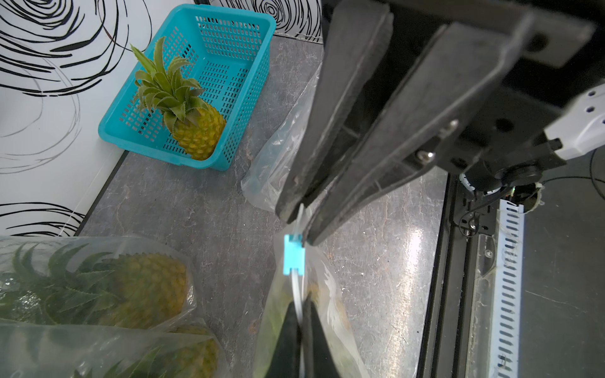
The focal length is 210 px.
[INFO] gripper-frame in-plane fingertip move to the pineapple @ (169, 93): left: 19.9 centimeters, up: 6.7 centimeters
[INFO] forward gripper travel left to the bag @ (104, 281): 11.3 centimeters
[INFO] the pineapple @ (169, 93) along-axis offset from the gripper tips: 28.5 centimeters
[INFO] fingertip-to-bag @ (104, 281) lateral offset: left: 23.0 centimeters
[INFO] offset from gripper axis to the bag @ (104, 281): left: 23.0 centimeters, down: 11.2 centimeters
